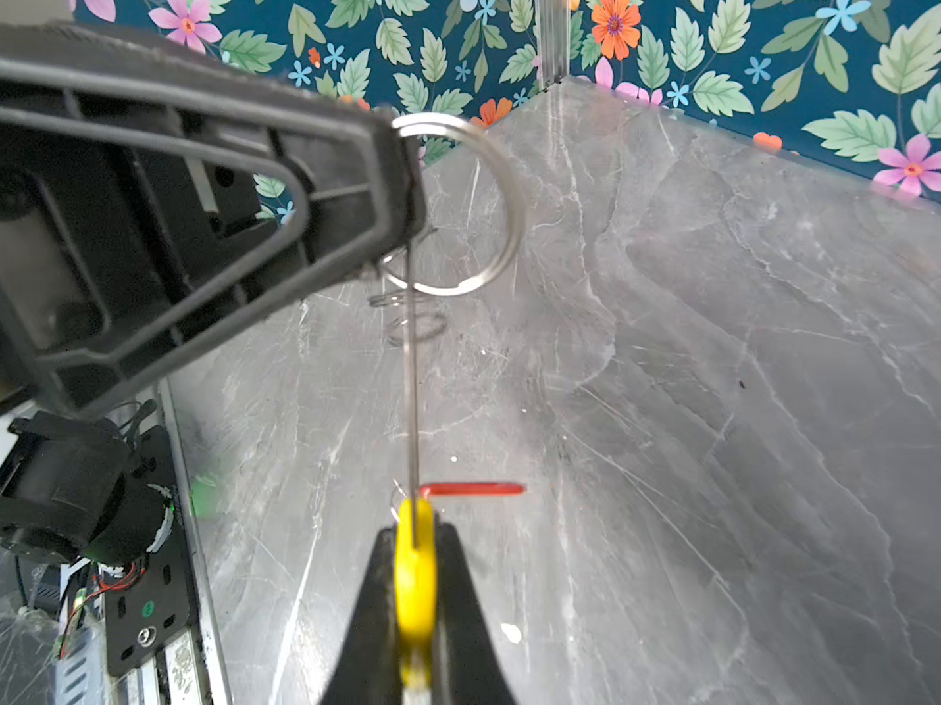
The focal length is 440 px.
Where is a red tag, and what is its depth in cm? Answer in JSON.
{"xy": [474, 488], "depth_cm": 35.1}
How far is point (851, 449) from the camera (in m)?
0.312
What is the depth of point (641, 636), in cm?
28.1
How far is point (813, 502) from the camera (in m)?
0.300
